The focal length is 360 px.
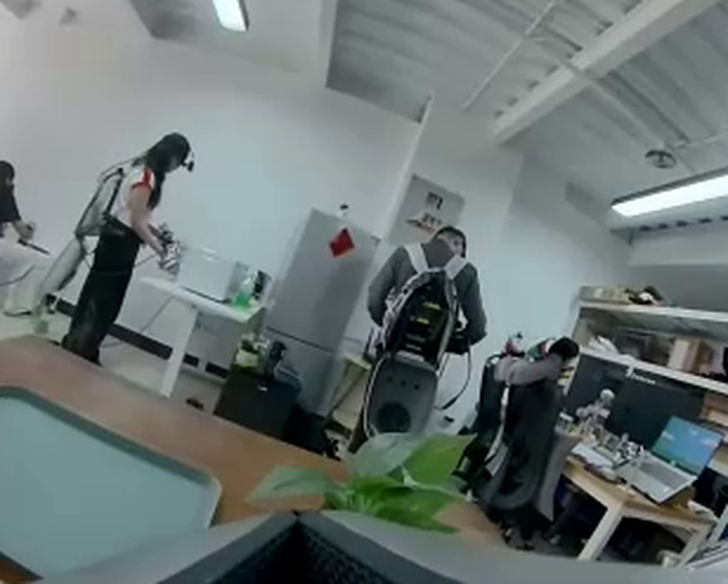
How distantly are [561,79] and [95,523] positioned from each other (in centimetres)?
292.4

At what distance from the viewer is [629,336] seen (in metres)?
3.19

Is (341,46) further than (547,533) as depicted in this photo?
Yes

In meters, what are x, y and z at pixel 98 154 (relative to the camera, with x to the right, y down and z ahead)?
(-2.311, -1.296, 2.565)

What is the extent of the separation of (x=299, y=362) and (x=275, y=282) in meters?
0.77

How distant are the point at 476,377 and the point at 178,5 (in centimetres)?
425.3

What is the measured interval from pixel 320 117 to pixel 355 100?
372mm

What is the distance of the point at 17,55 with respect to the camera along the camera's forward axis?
2.35m

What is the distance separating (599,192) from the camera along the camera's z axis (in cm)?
343.2

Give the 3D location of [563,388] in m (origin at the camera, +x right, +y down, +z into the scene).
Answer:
(0.929, 0.426, 1.547)

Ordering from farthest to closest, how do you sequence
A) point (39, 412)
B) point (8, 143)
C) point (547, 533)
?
point (8, 143), point (547, 533), point (39, 412)

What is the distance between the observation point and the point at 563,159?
10.500 feet

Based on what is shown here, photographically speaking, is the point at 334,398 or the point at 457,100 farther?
the point at 457,100

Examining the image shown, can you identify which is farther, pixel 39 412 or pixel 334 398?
pixel 334 398

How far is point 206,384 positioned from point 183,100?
8.235 feet

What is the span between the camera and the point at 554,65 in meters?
2.17

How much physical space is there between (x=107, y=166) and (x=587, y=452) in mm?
4131

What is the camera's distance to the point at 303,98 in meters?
2.98

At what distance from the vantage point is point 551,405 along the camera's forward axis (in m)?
1.50

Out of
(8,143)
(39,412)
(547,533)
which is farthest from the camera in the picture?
(8,143)

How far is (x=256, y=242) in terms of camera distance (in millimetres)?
2844

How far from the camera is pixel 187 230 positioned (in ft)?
8.95

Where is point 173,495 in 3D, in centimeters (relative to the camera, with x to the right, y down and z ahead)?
(-22.1, 24.4, 34.5)
